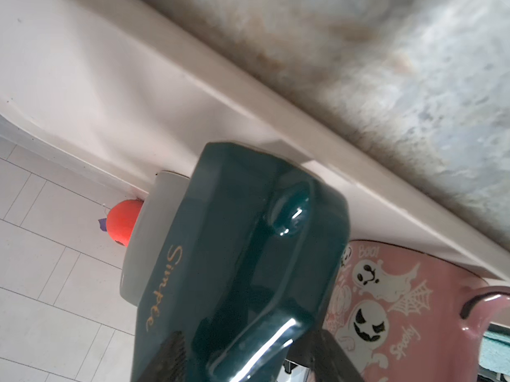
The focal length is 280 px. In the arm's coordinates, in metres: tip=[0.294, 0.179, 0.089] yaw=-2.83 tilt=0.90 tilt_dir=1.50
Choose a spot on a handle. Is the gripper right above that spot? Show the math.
Handle: pixel (483, 301)
Going straight down, the gripper lands at: (244, 347)
Gap right in the image ≈ 0.108 m
Gap up in the image ≈ -0.047 m, ignoring height (the point only appears above the landing spot because of the viewpoint)
Image right, in the arm's axes = (cos(yaw), sin(yaw)) = (cos(-2.83), sin(-2.83)) = (-0.952, -0.307)
Image up, in the arm's axes = (-sin(yaw), cos(yaw)) = (0.307, -0.952)
Move = gap right × image right + gap up × image up = 0.108 × (-0.952, -0.307) + (-0.047) × (0.307, -0.952) = (-0.117, 0.012) m
New position = tip + move = (0.294, 0.179) + (-0.117, 0.012) = (0.177, 0.191) m
Length of the move = √((-0.117)² + 0.012²) = 0.118 m
Lined up (within 0.02 m)? 0.118 ≥ 0.02, so no
